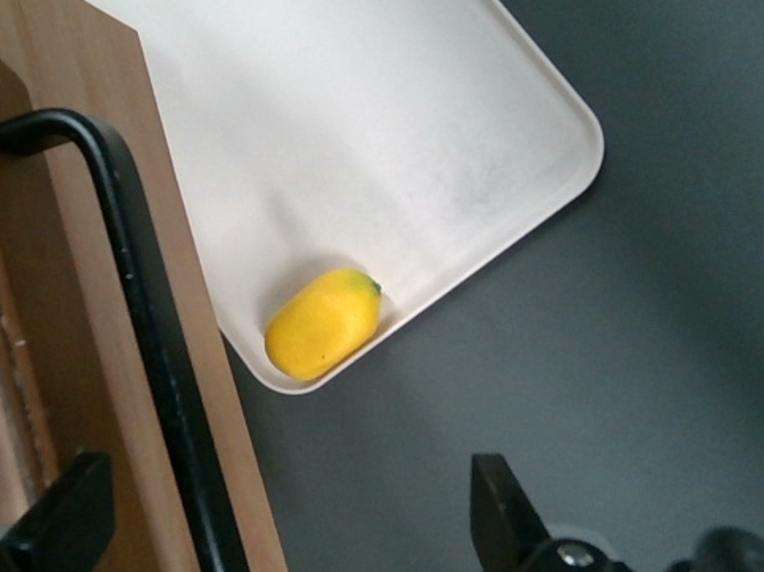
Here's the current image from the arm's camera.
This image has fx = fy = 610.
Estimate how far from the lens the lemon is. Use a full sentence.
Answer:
The image puts the lemon at a depth of 36.0 centimetres.
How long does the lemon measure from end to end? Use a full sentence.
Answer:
In the real world, the longest dimension of the lemon is about 7.9 centimetres.
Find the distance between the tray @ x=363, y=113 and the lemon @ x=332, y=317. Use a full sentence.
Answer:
The straight-line distance between the tray @ x=363, y=113 and the lemon @ x=332, y=317 is 13.2 centimetres.
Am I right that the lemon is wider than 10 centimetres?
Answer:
no
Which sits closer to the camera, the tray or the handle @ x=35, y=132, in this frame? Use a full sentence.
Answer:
Of the tray and the handle @ x=35, y=132, the camera is closer to the handle.
